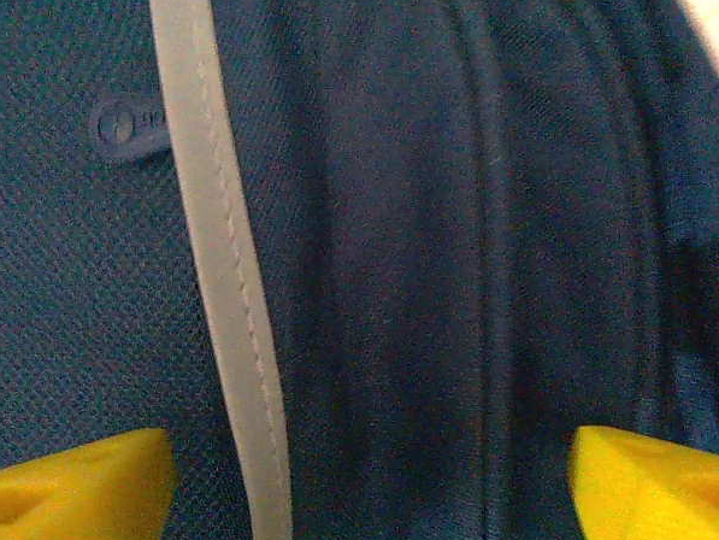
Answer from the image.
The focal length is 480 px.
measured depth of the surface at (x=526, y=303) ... 97 mm.
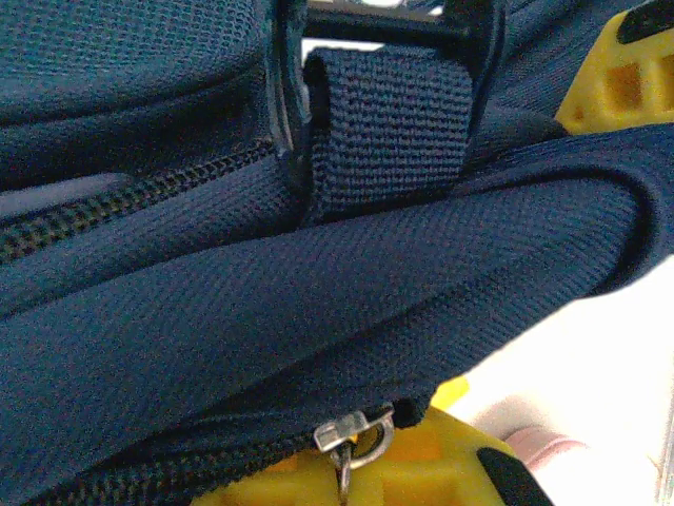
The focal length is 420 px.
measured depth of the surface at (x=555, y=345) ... 187 mm.
